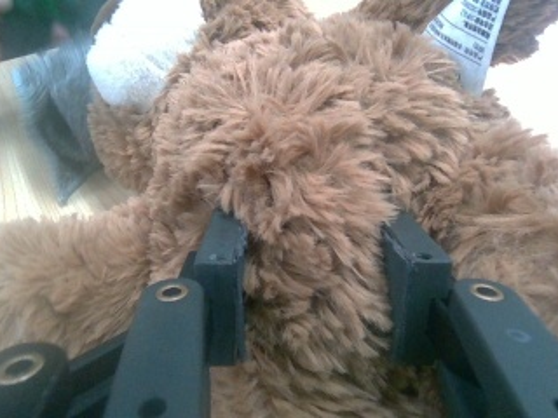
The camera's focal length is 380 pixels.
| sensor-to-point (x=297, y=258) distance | 8.2 cm |
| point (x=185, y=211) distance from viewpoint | 9.7 cm |
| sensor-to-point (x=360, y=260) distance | 8.2 cm |
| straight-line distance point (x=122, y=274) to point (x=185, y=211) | 2.2 cm |
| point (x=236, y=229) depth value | 8.4 cm |
